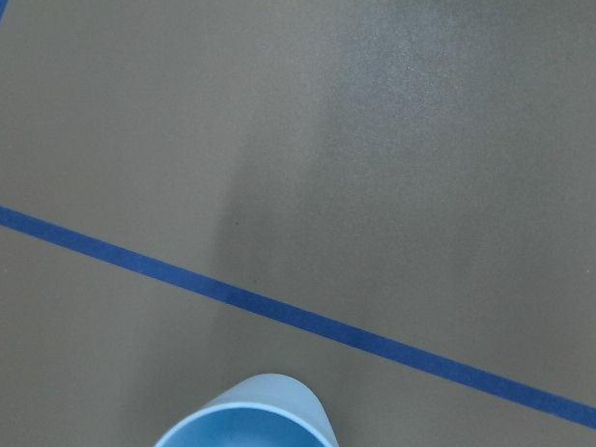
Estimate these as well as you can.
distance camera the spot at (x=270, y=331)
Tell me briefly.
About 232 mm from the camera.
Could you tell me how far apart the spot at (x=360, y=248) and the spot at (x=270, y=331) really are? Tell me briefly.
64 mm
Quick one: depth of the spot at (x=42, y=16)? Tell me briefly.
About 251 mm.
